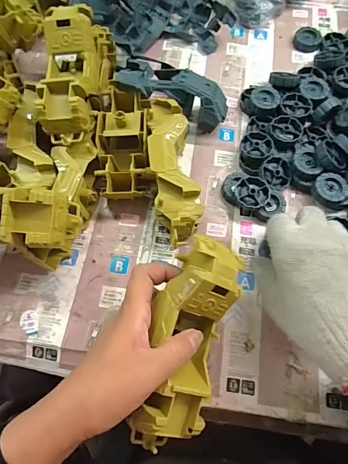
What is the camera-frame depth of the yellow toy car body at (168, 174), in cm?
39.2
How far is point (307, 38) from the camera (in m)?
0.484
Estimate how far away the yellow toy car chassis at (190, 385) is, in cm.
28.8
